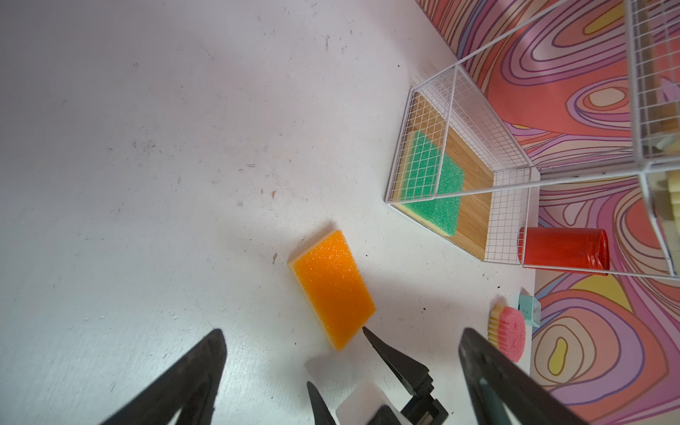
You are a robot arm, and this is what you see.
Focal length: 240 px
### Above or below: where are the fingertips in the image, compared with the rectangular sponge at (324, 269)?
In the image, the fingertips are below the rectangular sponge at (324, 269).

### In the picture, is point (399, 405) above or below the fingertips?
Point (399, 405) appears below the fingertips in the picture.

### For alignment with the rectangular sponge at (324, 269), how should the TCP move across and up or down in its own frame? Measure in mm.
It's 19 mm to the left and 91 mm down.

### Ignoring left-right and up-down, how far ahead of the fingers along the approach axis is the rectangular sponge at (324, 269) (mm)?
Close to 149 mm.

